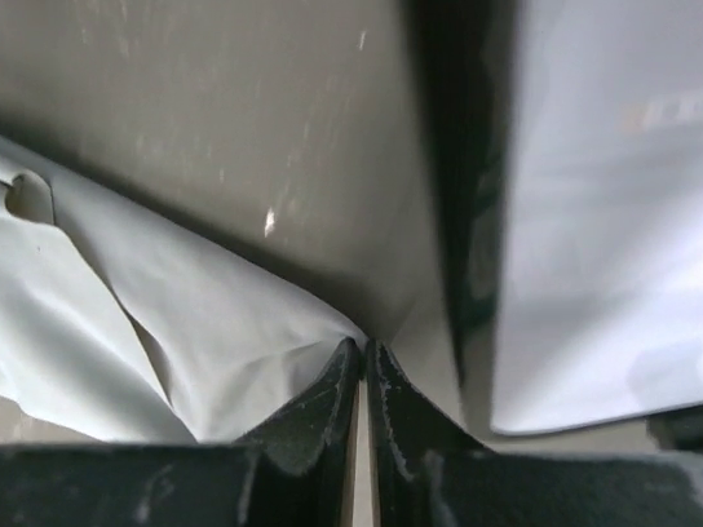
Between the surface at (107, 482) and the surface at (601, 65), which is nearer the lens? The surface at (107, 482) is in front.
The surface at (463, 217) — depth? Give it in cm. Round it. Somewhere near 14 cm.
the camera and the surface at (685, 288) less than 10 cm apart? No
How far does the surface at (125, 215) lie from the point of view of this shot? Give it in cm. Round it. Roughly 14 cm.
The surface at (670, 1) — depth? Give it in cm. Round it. Estimated at 11 cm.
